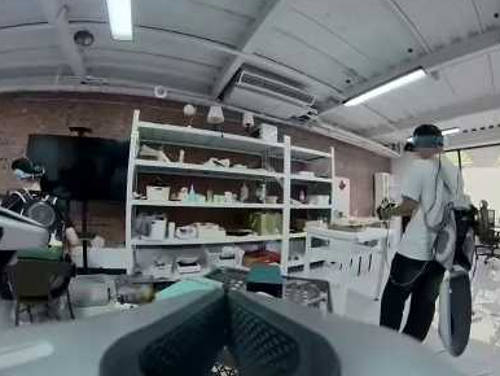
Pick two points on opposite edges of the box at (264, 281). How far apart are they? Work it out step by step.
Physical span ≈ 16.0 cm
Edge pixels: (246, 281), (284, 281)
Span in the image = 284 - 246 = 38 px
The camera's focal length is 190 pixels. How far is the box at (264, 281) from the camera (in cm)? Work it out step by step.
Distance = focal length * physical span / span in the image = 190 * 16.0 / 38 = 80.0 cm
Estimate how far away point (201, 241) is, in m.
2.158
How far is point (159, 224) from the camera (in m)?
1.946
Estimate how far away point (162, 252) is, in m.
2.543
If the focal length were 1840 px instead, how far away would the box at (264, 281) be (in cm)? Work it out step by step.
Distance = focal length * physical span / span in the image = 1840 * 16.0 / 38 = 774.7 cm
